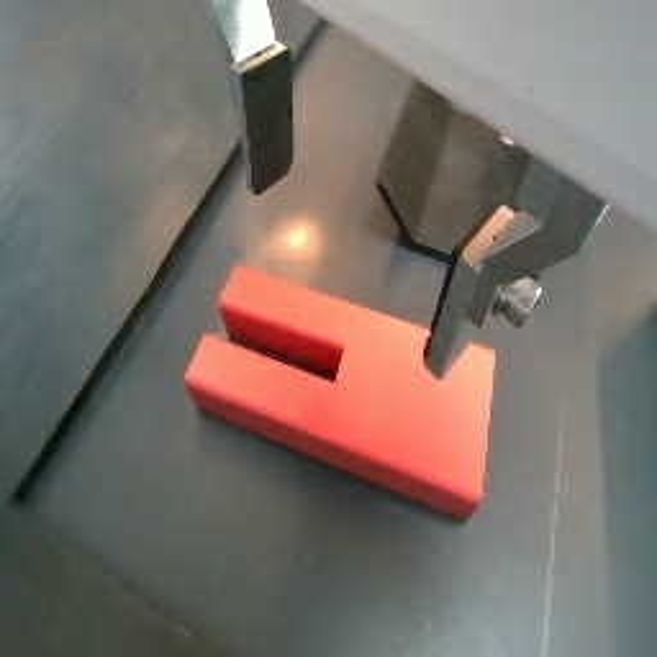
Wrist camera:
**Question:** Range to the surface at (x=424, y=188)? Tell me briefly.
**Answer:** The z-distance from the camera to the surface at (x=424, y=188) is 283 mm.

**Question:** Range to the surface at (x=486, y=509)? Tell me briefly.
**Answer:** The z-distance from the camera to the surface at (x=486, y=509) is 197 mm.

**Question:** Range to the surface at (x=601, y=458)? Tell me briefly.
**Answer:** The z-distance from the camera to the surface at (x=601, y=458) is 206 mm.

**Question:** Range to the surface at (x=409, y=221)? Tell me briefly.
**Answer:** The z-distance from the camera to the surface at (x=409, y=221) is 264 mm.

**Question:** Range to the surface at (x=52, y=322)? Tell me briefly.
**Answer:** The z-distance from the camera to the surface at (x=52, y=322) is 219 mm.

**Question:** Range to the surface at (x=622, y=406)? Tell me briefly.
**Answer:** The z-distance from the camera to the surface at (x=622, y=406) is 217 mm.

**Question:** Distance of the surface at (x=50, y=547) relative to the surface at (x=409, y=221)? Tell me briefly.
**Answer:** The distance of the surface at (x=409, y=221) from the surface at (x=50, y=547) is about 238 mm.

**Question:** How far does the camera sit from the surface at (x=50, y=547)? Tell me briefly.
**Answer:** The depth of the surface at (x=50, y=547) is 183 mm.

